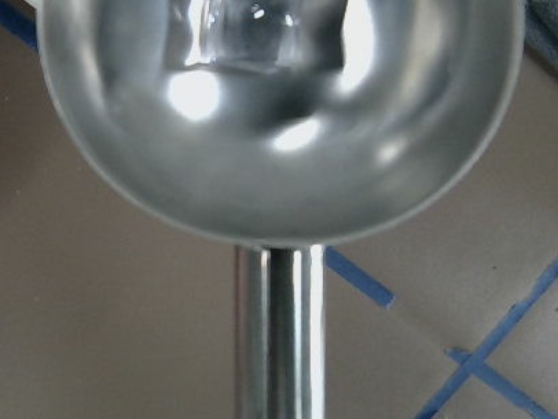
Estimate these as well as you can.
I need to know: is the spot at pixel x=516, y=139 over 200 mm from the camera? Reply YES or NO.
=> YES
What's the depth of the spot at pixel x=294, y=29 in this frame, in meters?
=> 0.139
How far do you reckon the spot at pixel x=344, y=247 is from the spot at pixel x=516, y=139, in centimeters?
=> 11.0
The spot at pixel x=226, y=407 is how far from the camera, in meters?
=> 0.360
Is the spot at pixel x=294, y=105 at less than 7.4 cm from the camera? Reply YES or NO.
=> NO
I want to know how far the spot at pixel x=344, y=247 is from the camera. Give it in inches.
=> 13.7
